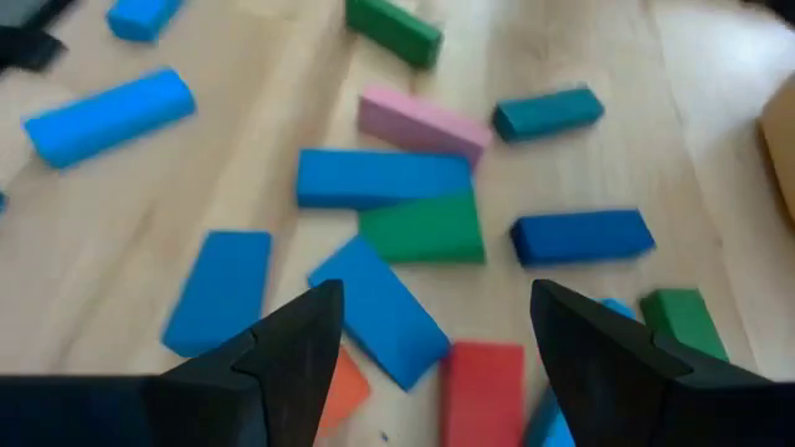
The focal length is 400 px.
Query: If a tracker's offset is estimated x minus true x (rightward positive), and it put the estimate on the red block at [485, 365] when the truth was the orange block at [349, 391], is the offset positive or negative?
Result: Positive.
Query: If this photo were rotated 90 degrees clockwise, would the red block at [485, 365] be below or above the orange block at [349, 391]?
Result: Below.
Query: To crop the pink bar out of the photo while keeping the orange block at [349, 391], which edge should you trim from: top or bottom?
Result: Top.
